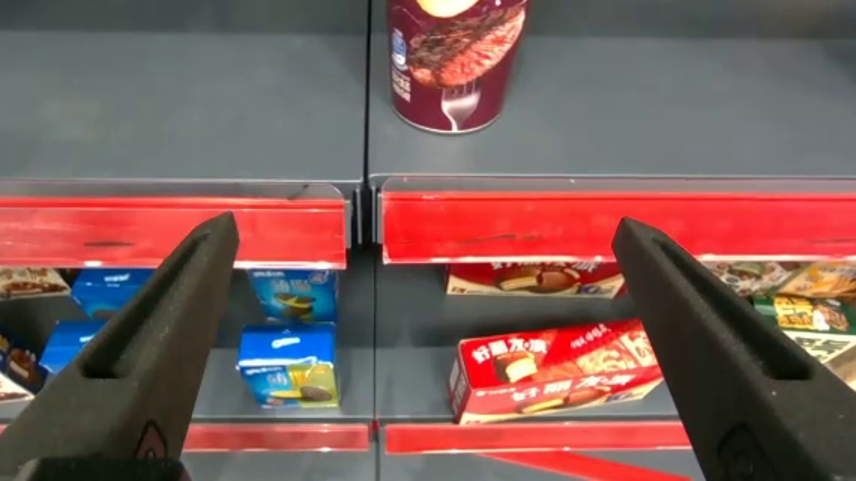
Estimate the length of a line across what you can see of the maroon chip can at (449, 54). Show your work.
True size ≈ 6.8 cm
Opposite edges: (391, 54), (514, 54)
Apparent size = 514 − 391 = 123 px
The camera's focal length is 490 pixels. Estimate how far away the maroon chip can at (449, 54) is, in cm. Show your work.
Distance = focal length × true size / apparent size = 490 × 6.8 / 123 = 27.1 cm
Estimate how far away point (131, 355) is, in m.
0.082
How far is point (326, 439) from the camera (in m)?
0.604
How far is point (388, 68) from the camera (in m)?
0.332
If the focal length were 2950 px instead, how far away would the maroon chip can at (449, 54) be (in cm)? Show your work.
Distance = focal length × true size / apparent size = 2950 × 6.8 / 123 = 163.1 cm
